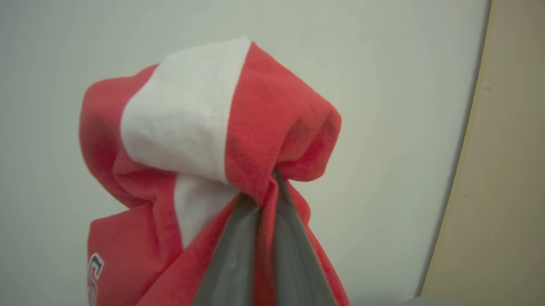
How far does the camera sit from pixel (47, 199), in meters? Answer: ~0.288 meters.
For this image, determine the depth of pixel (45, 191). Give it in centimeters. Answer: ~28.5 centimeters.
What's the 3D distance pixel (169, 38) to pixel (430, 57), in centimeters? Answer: ~55.5 centimeters.
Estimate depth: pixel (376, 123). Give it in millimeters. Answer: ~490 millimeters.
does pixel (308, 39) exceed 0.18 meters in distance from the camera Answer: Yes.
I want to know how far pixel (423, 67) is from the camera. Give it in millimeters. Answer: ~473 millimeters.
